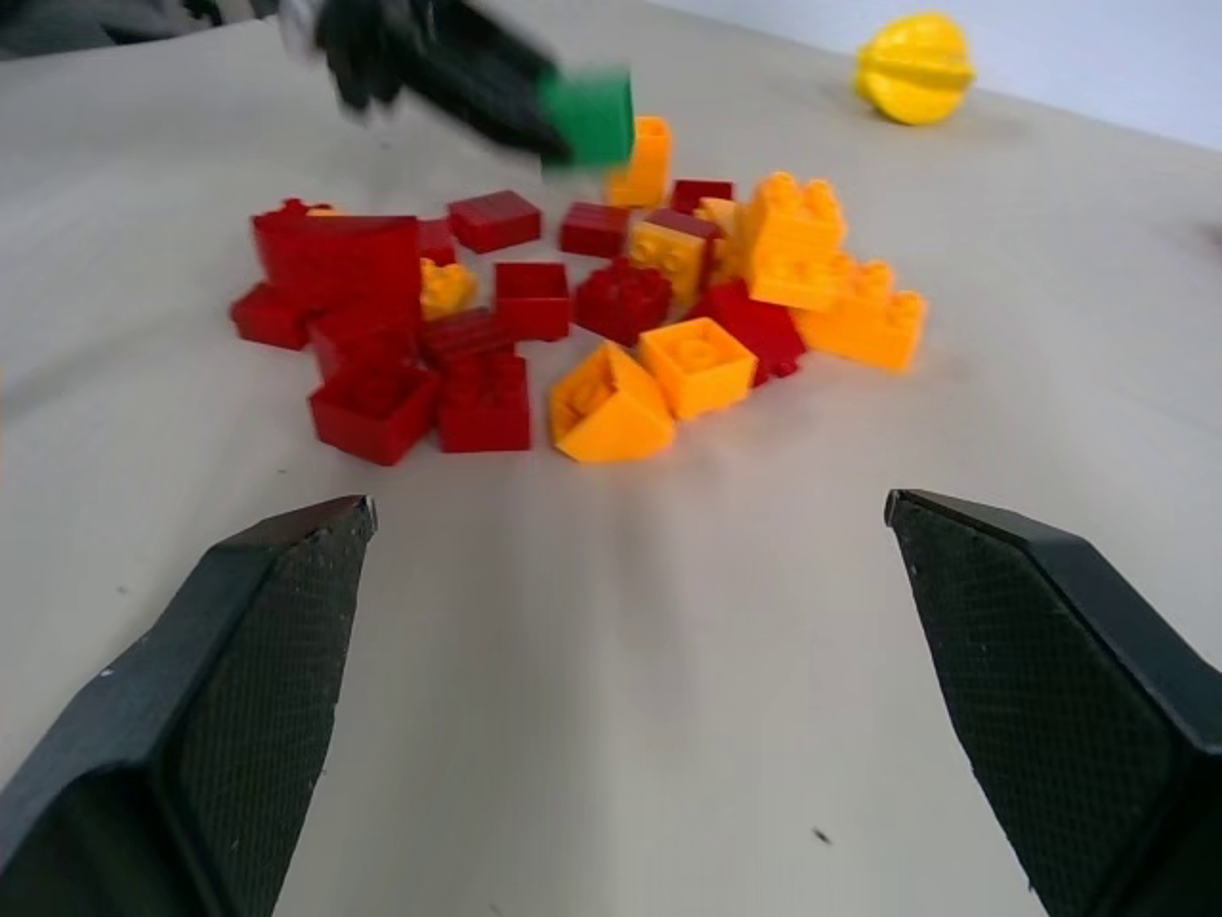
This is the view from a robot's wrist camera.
A grasp on the block @ x=701, y=367 requires a jaw opening of about 3.4 centimeters.
Along the camera's viewing axis, the block @ x=701, y=367 is 26.6 centimeters out.
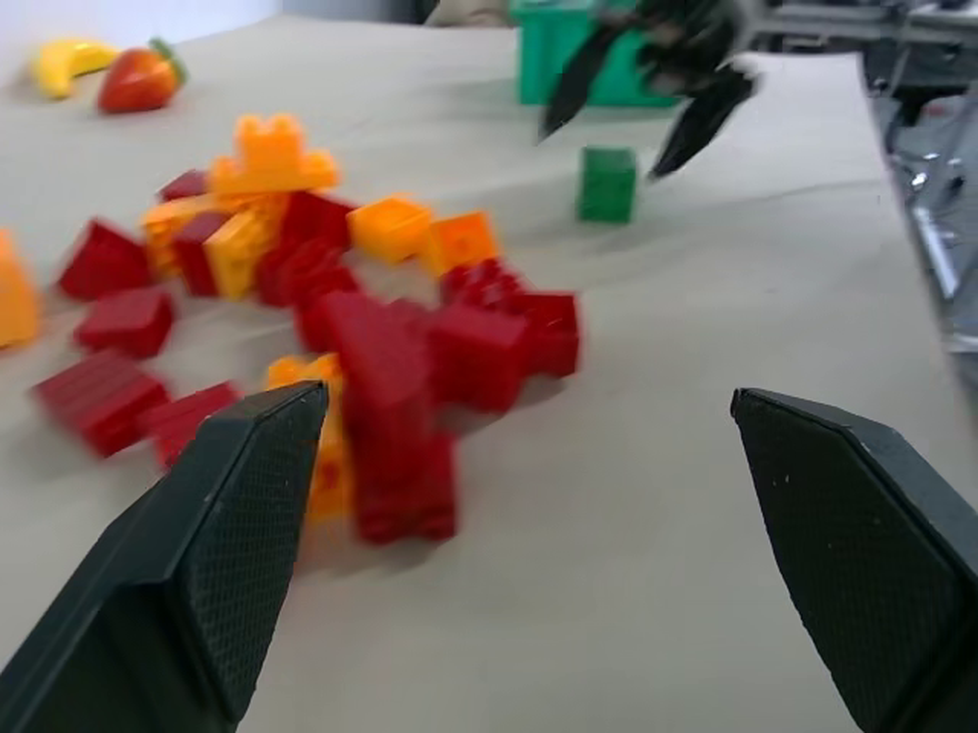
A grasp on the green block @ x=608, y=168 requires a jaw opening of about 3.1 centimeters.
Along the camera's viewing axis, the green block @ x=608, y=168 is 33.2 centimeters out.
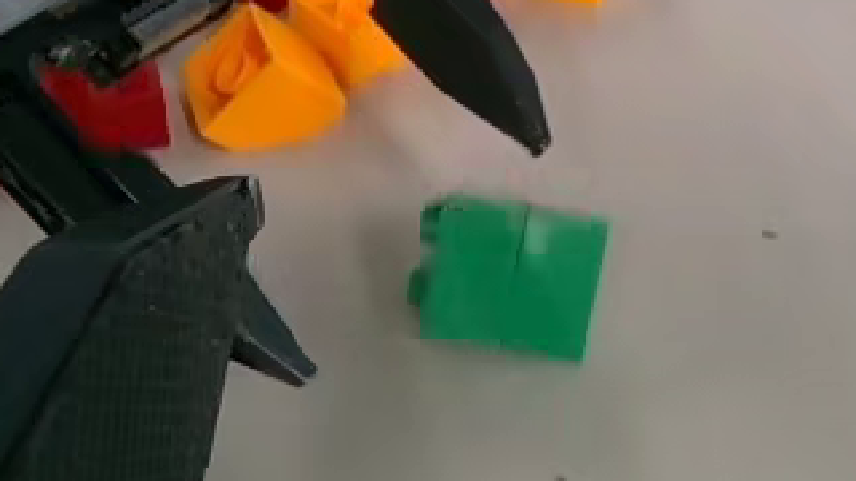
Along the camera's viewing axis, the green block @ x=512, y=271 is 22.5 centimeters out.
